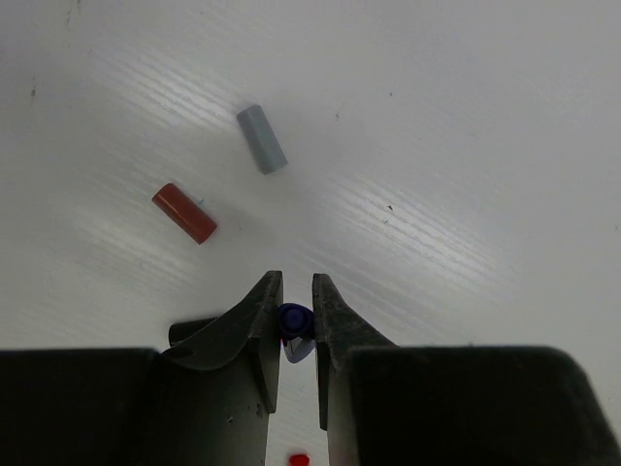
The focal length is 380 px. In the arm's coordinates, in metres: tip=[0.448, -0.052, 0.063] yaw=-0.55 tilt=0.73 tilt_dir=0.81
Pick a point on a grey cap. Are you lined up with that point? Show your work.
Grey cap: at (268, 154)
Going straight down, the gripper lands at: (285, 255)
Gap right in the picture ≈ -0.008 m
Gap up in the picture ≈ 0.049 m
Picture right, in the arm's axes = (cos(yaw), sin(yaw)) = (cos(-0.55), sin(-0.55)) = (0.853, -0.523)
Picture up, in the arm's axes = (-sin(yaw), cos(yaw)) = (0.523, 0.853)
Move = gap right × picture right + gap up × picture up = -0.008 × (0.853, -0.523) + 0.049 × (0.523, 0.853) = (0.019, 0.046) m
Goal = tip + move = (0.448, -0.052) + (0.019, 0.046) = (0.467, -0.006) m
Length of the move = √(0.019² + 0.046²) = 0.050 m
Lined up (within 0.02 m)? 0.050 ≥ 0.02, so no
